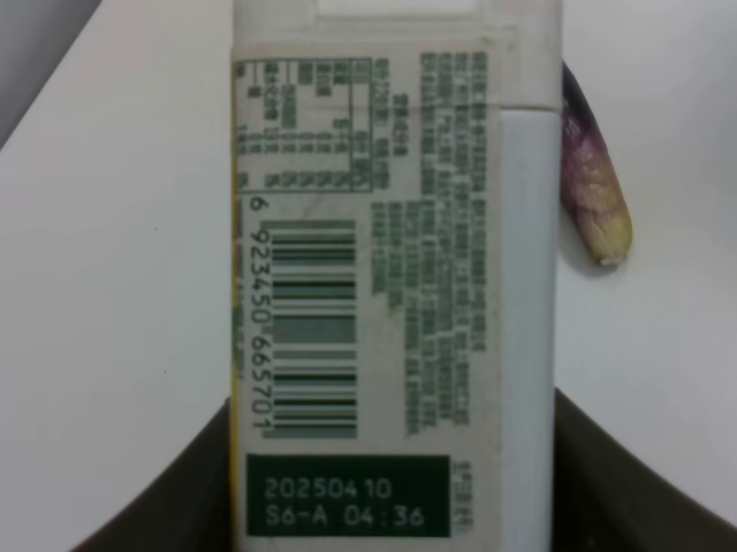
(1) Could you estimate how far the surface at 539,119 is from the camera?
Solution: Roughly 0.082m.
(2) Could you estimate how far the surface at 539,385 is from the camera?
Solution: Roughly 0.085m.
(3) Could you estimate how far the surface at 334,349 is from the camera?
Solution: Roughly 0.082m.
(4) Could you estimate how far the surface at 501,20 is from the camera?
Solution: Roughly 0.081m.
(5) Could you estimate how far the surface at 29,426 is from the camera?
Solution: Roughly 0.413m.
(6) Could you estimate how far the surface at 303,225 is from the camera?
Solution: Roughly 0.082m.
